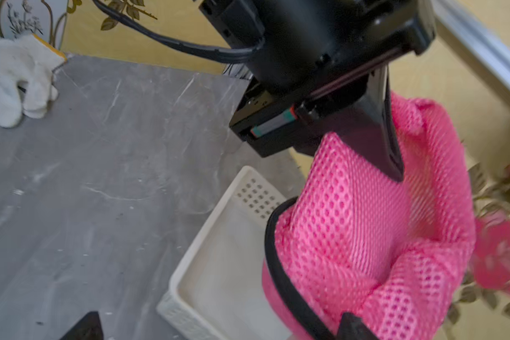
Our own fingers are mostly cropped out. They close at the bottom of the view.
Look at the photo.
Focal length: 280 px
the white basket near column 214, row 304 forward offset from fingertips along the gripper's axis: 0.23 m
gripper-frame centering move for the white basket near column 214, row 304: left 0.01 m and down 0.27 m
